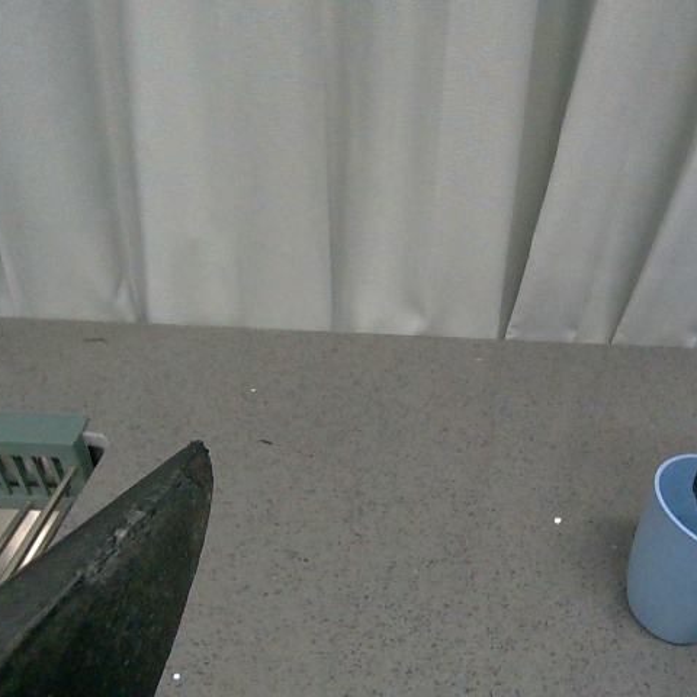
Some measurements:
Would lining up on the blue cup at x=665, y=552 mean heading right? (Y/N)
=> Y
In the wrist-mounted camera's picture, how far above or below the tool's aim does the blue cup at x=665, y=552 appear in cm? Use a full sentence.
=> In the gripper's frame, the blue cup at x=665, y=552 sits relative to its pointing line, up or down, at 19.8 cm down.
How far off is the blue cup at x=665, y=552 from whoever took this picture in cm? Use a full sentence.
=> Relative to the camera, the blue cup at x=665, y=552 sits at a depth of 33.8 cm.
